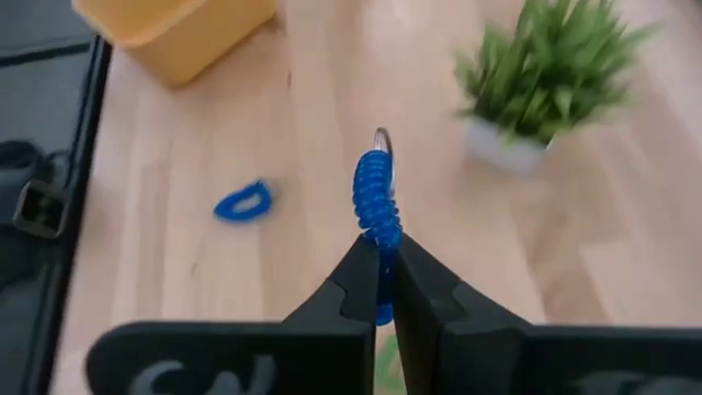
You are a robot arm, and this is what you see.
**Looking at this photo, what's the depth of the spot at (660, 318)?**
The spot at (660, 318) sits about 27.8 centimetres away.

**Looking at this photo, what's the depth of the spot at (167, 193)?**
The spot at (167, 193) sits about 36.9 centimetres away.

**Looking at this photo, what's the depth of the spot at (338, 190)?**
The spot at (338, 190) sits about 35.1 centimetres away.

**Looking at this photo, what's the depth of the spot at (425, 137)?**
The spot at (425, 137) sits about 36.5 centimetres away.

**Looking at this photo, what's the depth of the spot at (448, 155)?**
The spot at (448, 155) sits about 35.4 centimetres away.

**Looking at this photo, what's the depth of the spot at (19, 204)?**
The spot at (19, 204) sits about 31.7 centimetres away.

